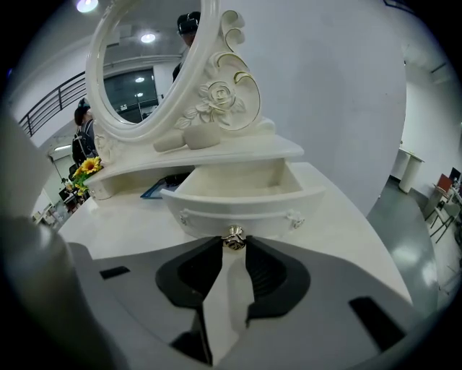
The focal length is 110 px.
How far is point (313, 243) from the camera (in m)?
0.115
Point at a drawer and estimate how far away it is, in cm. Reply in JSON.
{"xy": [216, 205], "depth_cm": 8.4}
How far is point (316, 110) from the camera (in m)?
0.277
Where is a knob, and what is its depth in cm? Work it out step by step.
Position in the image: (233, 238)
Edges: (231, 225), (235, 250)
Size in the image = sqrt((235 - 231)^2 + (250 - 225)^2) = 25 px
Real size ≈ 2.1 cm
Depth = focal length * real size / size in the image = 110 * 2.1 / 25 = 9.2 cm
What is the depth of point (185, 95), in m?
0.197
